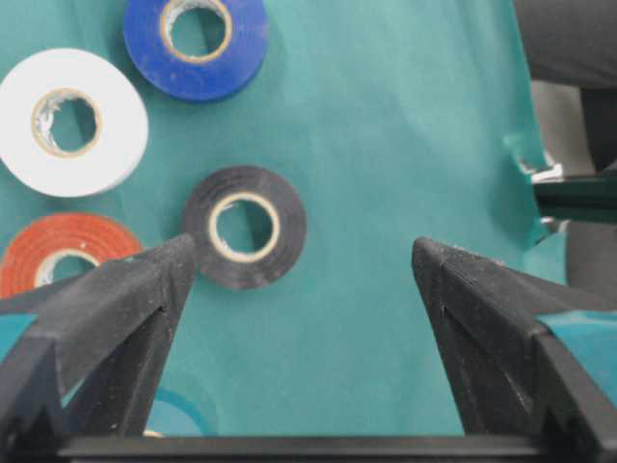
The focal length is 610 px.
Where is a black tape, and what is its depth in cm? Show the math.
Position in the image: (245, 178)
Edges: (223, 169), (269, 283)
Size in the image = √((269 − 223)² + (283 − 169)²) = 123 px
Real size ≈ 6.7 cm
Depth = focal length × real size / size in the image = 610 × 6.7 / 123 = 33.2 cm
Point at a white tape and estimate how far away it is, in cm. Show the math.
Position in the image: (52, 77)
Edges: (74, 49), (74, 196)
Size in the image = 196 − 49 = 147 px
Real size ≈ 7.8 cm
Depth = focal length × real size / size in the image = 610 × 7.8 / 147 = 32.4 cm
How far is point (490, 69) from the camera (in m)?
0.359
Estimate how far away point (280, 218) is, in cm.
33.3
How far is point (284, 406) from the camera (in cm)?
35.4
